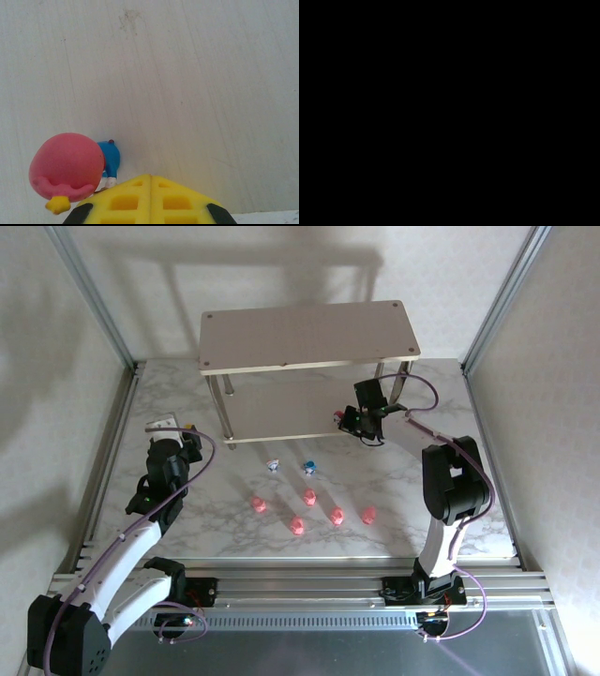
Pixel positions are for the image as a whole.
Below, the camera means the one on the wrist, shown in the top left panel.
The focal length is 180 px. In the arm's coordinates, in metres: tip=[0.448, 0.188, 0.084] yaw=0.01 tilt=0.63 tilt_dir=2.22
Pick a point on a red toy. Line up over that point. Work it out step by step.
Red toy: pixel (67, 165)
Spot straight below the gripper: (153, 182)
Offset right in the picture ≈ -0.018 m
Offset up in the picture ≈ 0.014 m
Picture right, in the arm's axes = (cos(yaw), sin(yaw)) = (cos(0.01), sin(0.01)) = (1.000, 0.010)
Picture up, in the arm's axes = (-sin(yaw), cos(yaw)) = (-0.010, 1.000)
Move = offset right · picture right + offset up · picture up = -0.018 · (1.000, 0.010) + 0.014 · (-0.010, 1.000) = (-0.018, 0.014) m
Goal = tip + move = (0.448, 0.188) + (-0.018, 0.014) = (0.430, 0.202) m
Length of the move = √((-0.018)² + 0.014²) = 0.023 m
Already lined up (within 0.02 m)? 0.023 ≥ 0.02, so no
